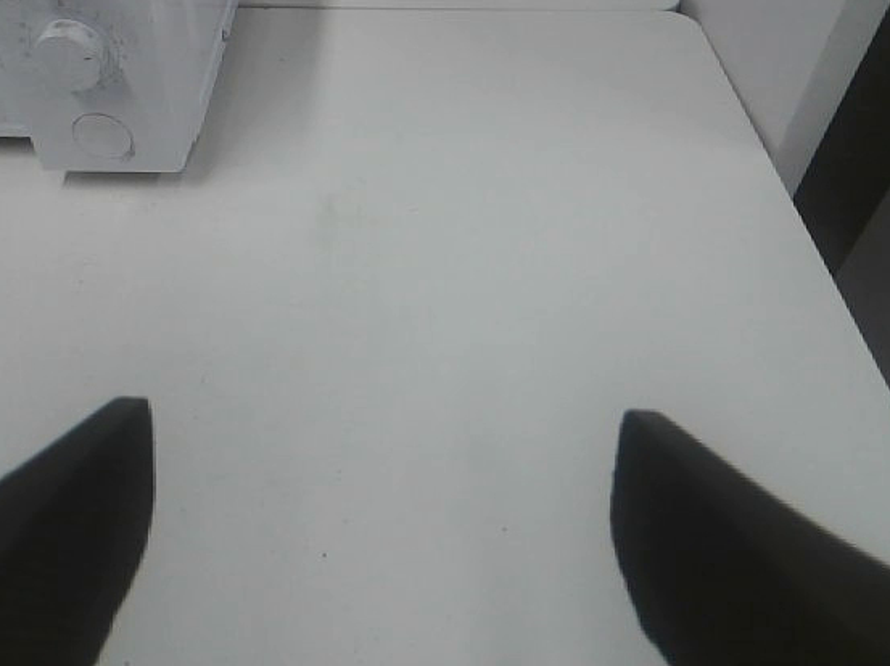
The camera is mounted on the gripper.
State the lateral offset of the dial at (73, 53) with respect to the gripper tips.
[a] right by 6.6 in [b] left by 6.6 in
b

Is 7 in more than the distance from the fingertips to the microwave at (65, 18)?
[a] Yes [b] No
b

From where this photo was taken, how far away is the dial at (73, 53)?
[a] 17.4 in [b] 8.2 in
a

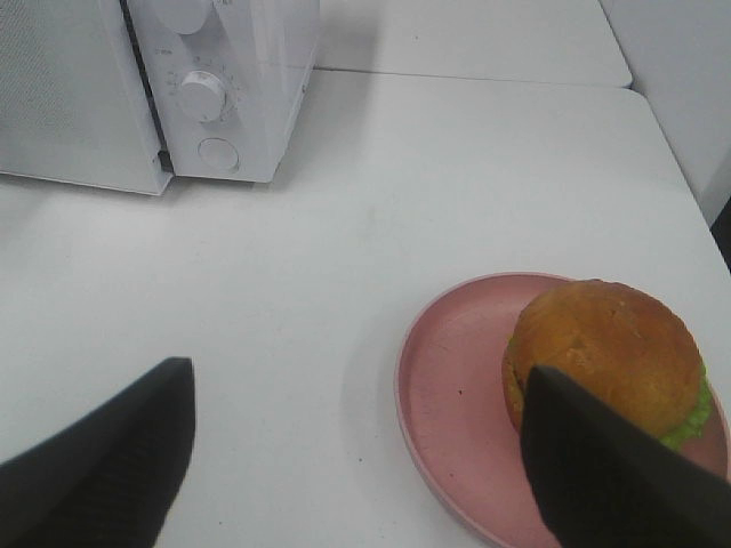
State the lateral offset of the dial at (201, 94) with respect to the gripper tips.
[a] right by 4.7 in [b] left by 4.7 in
b

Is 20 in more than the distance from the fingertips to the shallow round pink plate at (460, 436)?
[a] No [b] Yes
b

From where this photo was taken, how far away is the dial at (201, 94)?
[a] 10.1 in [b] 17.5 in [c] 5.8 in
b

